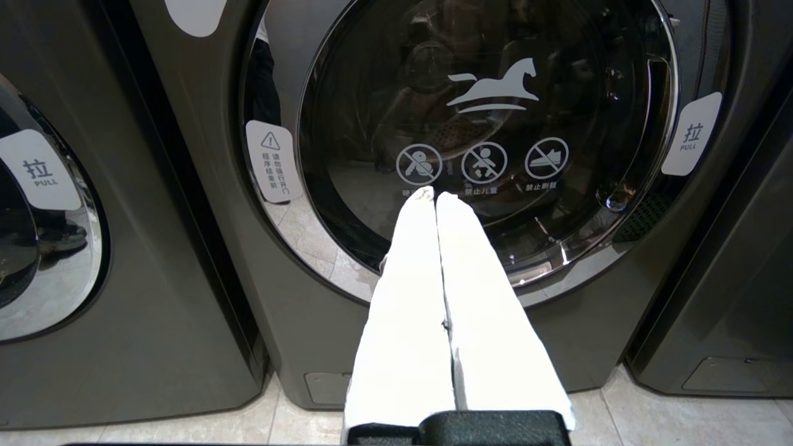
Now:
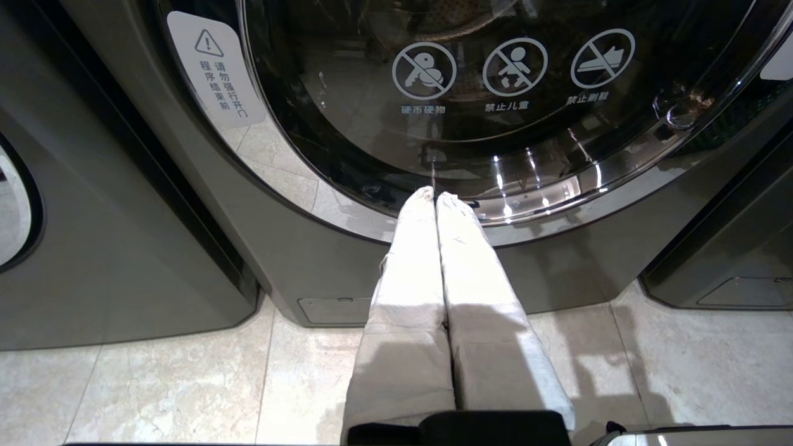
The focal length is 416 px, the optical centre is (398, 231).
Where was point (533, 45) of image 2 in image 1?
[495, 147]
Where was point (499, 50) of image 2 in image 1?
[471, 150]
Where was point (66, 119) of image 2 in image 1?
[148, 197]
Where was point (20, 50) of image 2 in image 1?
[135, 147]
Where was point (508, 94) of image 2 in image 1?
[481, 181]
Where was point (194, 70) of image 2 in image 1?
[257, 159]
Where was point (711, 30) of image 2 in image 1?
[621, 141]
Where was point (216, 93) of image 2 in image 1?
[269, 175]
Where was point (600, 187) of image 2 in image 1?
[567, 263]
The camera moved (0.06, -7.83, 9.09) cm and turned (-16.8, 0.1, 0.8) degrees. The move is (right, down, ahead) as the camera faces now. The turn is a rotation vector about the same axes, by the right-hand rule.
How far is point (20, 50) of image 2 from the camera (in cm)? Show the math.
Same point in image 1: (135, 147)
Lens distortion: small
Without the rotation = (135, 147) rotated by (16.8, -0.1, -0.8) degrees = (103, 12)
Parallax in x = 103 - 20 = 83 px
Pixels from centre = 103 - 398 = -295 px
Depth = (focal length * move right - pixels from centre * move ahead) / parallax = (416 * 0.06 - (-295) * 9.09) / 83 = (24.96 - (-2681.55)) / 83 = 2706.51 / 83 = 32.6 cm
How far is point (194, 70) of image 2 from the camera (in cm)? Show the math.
Same point in image 1: (257, 159)
Lens distortion: small
Without the rotation = (257, 159) rotated by (16.8, -0.1, -0.8) degrees = (240, 25)
Parallax in x = 240 - 194 = 46 px
Pixels from centre = 240 - 398 = -158 px
Depth = (focal length * move right - pixels from centre * move ahead) / parallax = (416 * 0.06 - (-158) * 9.09) / 46 = (24.96 - (-1436.22)) / 46 = 1461.18 / 46 = 31.8 cm
